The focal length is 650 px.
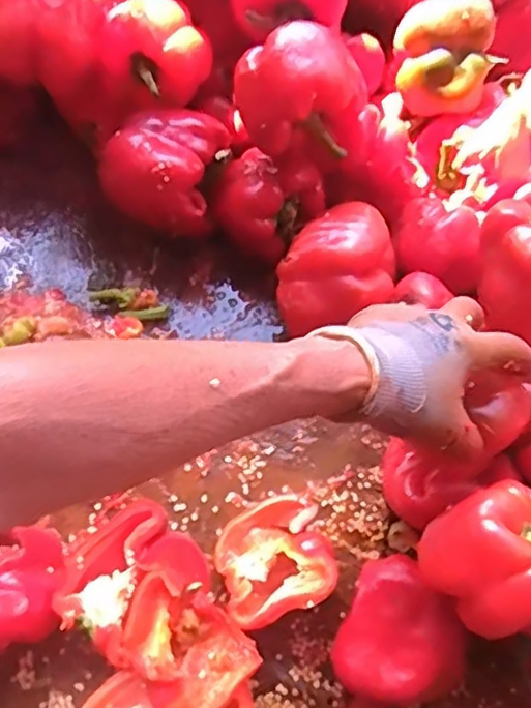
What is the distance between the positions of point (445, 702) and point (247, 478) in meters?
0.219

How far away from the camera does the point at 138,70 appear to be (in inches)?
21.80

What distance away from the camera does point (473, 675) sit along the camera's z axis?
47.0 cm

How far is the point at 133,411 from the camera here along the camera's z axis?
263 millimetres

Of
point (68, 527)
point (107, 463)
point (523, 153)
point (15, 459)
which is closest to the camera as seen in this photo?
point (15, 459)

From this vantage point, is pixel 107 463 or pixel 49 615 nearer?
pixel 107 463

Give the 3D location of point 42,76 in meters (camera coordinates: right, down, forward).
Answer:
(-0.182, -0.226, 0.544)

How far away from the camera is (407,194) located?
57.1cm

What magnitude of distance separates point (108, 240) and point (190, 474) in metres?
0.239

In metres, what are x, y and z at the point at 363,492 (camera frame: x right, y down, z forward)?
(0.079, 0.111, 0.517)

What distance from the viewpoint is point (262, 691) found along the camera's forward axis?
1.475ft

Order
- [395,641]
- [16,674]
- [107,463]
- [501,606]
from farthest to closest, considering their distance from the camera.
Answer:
[16,674], [395,641], [501,606], [107,463]

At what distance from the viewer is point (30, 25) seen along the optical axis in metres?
0.511

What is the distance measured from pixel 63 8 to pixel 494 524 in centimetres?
48.6

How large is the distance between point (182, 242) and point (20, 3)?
223 mm

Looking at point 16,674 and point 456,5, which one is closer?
point 16,674

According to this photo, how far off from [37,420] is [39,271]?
39.4 centimetres

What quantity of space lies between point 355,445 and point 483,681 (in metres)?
0.198

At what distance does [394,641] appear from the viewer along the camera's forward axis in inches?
16.16

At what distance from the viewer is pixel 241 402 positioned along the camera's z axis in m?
0.298

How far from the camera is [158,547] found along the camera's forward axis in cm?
45.4

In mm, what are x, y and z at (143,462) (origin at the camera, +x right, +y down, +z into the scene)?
(-52, 46, 275)

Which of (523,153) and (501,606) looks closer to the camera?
(501,606)
